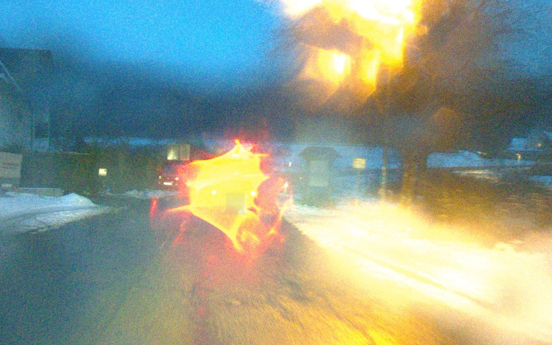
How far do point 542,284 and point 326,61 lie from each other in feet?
32.8

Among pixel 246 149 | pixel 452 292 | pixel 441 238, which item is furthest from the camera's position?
pixel 246 149

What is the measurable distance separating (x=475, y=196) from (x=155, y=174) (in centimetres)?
2688

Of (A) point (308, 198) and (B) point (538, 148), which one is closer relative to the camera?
(B) point (538, 148)

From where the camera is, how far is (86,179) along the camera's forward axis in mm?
27636

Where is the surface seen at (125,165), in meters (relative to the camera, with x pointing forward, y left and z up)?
(29.62, 7.90, 0.34)

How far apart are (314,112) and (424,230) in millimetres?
7841

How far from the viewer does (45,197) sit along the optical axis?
72.4 feet

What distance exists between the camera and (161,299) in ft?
23.7

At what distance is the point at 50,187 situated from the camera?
27285 mm

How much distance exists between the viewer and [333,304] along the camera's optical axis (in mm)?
6895

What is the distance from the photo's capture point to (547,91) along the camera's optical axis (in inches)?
585

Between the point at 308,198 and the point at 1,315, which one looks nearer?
the point at 1,315

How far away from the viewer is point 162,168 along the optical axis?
40.3m

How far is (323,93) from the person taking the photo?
21.2 meters

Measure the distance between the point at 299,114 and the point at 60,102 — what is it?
25268mm

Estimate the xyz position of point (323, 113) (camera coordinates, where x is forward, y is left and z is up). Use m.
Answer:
(21.41, -1.80, 2.12)

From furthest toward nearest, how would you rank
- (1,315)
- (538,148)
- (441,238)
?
(538,148), (441,238), (1,315)

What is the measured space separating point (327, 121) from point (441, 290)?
13.9 m

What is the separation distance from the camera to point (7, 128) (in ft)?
110

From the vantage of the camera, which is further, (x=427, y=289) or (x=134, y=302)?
(x=427, y=289)

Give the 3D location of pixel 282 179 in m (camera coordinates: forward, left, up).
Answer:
(43.51, -0.47, -0.52)

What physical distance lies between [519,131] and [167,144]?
32.4m
